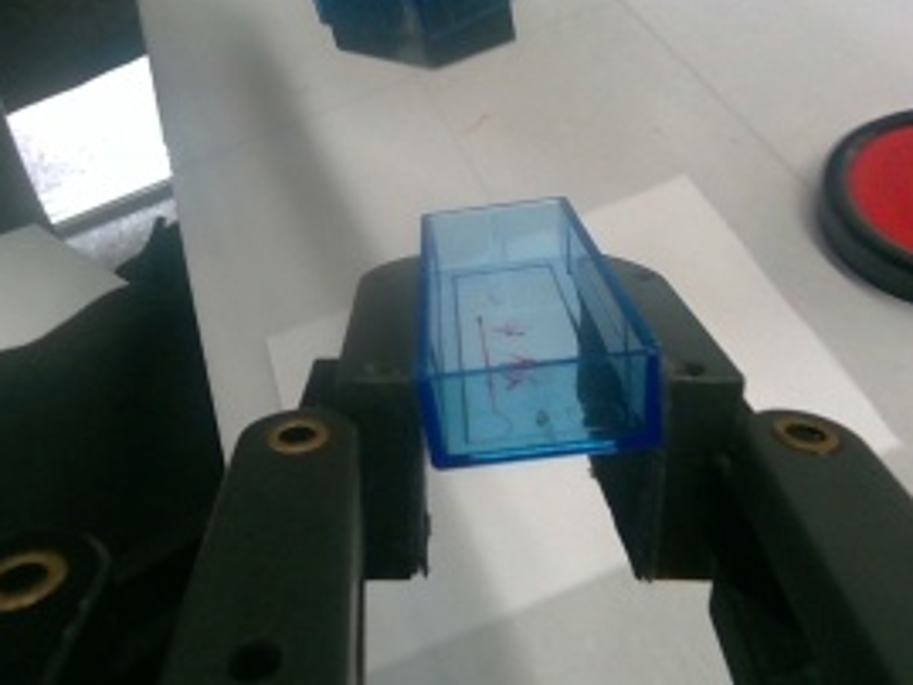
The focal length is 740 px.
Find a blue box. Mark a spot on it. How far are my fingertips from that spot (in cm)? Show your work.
Where the fingertips would meet: pixel (498, 319), depth ≈ 11.2 cm
Blue box: pixel (575, 384), depth ≈ 7.6 cm
Forward = object depth - fingertip depth = 7.6 - 11.2 = -3.6 cm
Right of the fingertips ≈ 0.5 cm
Down from the fingertips ≈ 0.5 cm
Total distance = √(forward² + right² + down²) = √((-3.6)² + 0.5² + 0.5²) = 3.7 cm
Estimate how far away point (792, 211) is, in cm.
23.0
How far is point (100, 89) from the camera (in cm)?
140.6
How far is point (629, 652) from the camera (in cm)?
16.7
